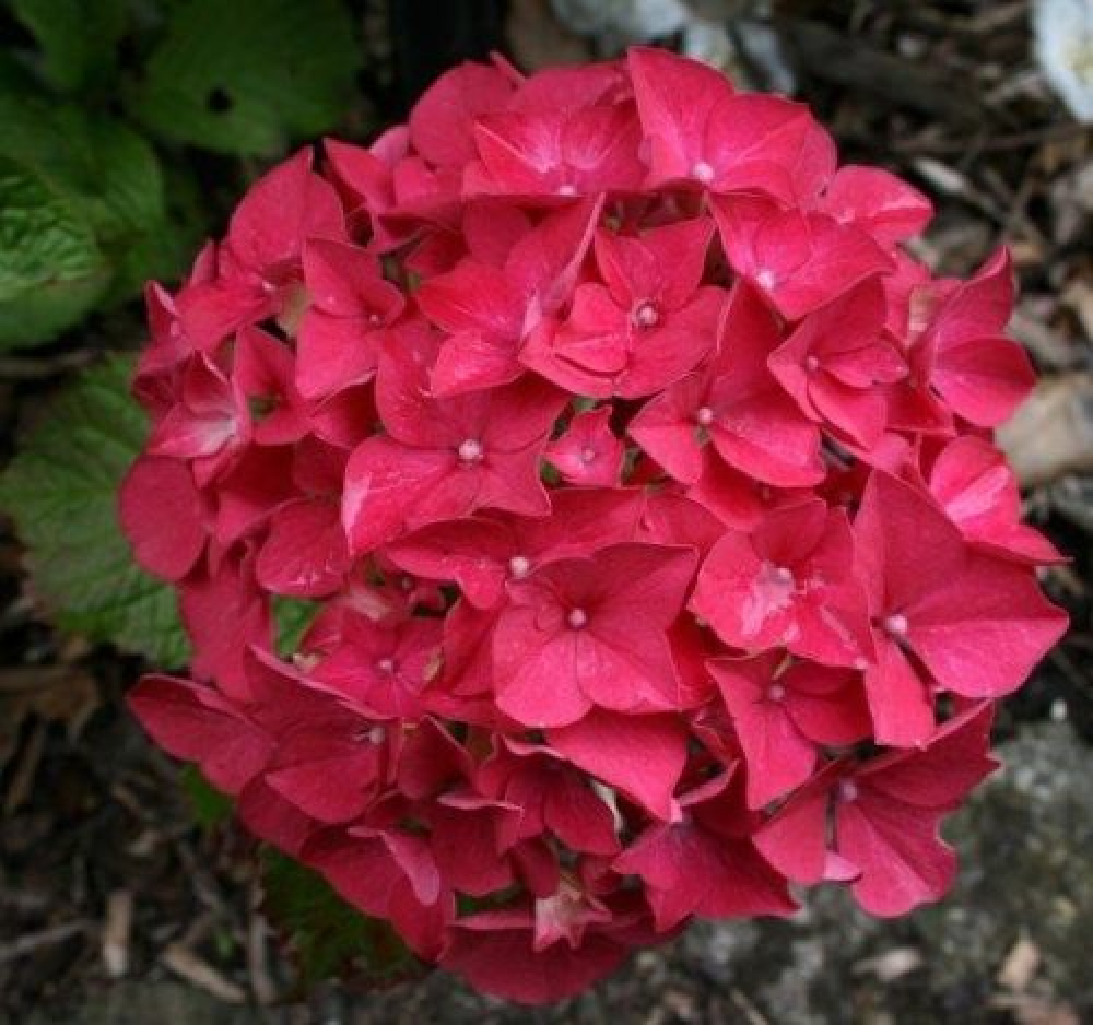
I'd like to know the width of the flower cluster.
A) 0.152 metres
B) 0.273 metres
A) 0.152 metres
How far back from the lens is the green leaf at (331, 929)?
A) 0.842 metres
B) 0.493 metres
B) 0.493 metres
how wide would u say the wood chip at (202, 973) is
0.005 metres.
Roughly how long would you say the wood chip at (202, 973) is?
0.020 metres.
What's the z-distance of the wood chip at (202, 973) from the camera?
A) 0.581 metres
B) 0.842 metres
A) 0.581 metres
